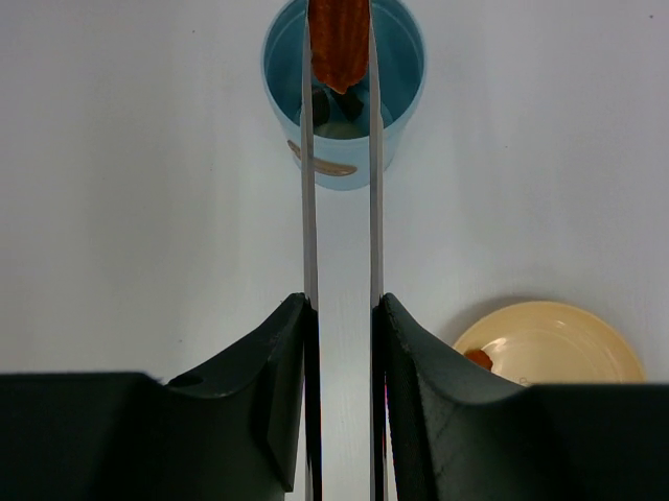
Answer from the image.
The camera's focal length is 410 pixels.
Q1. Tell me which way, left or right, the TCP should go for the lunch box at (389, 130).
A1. It's right for the lunch box at (389, 130).

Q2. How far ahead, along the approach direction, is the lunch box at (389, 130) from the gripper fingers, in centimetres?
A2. 15 cm.

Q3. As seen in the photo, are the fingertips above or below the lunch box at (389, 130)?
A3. In the photo, the fingertips are below the lunch box at (389, 130).

